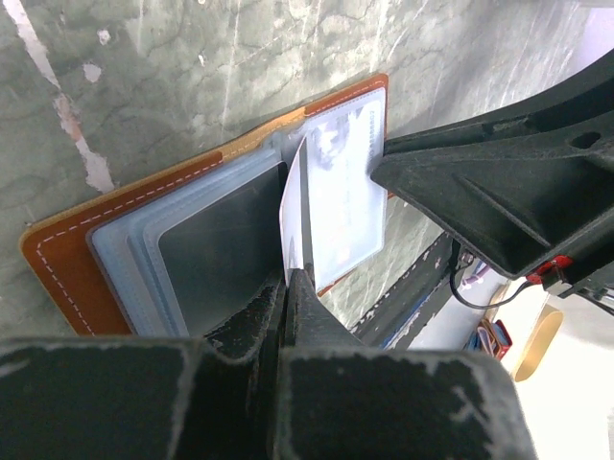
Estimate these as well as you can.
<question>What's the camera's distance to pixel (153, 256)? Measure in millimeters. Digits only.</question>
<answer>104</answer>
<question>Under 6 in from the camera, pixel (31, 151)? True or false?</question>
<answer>true</answer>
